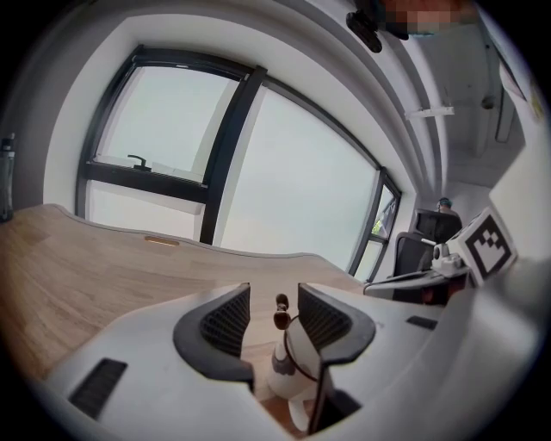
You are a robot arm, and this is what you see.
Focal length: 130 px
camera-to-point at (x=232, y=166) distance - 0.743m.
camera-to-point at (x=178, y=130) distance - 0.561m.
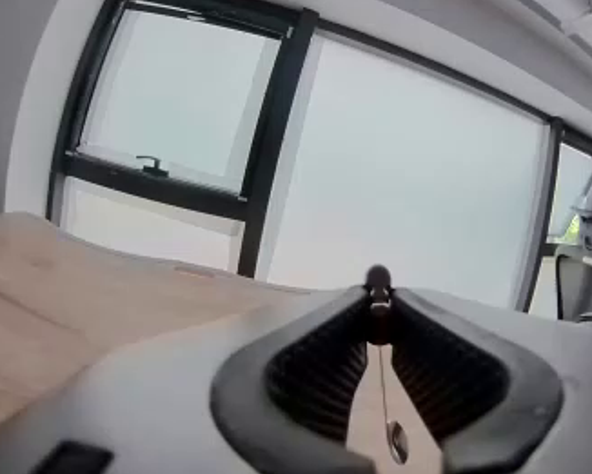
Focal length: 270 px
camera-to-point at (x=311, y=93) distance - 1.126m.
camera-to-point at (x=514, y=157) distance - 1.251m.
